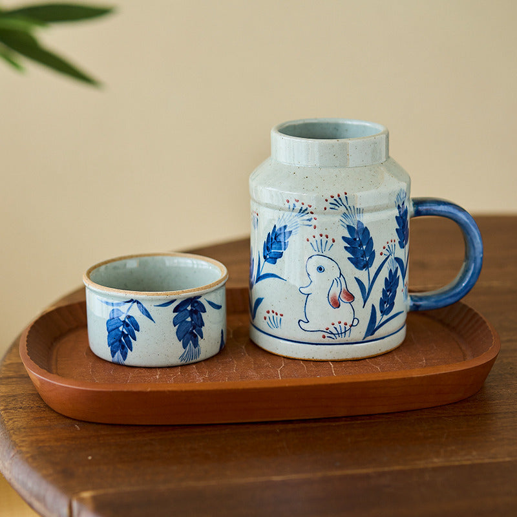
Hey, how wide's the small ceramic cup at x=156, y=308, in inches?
3.2in.

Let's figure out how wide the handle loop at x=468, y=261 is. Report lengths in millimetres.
51mm.

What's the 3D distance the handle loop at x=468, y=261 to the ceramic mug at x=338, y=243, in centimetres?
10.2cm.

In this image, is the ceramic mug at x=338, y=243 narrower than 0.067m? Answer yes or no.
No.

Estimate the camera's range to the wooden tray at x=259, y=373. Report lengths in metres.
0.611m.

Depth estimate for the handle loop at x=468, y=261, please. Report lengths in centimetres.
65.4cm.

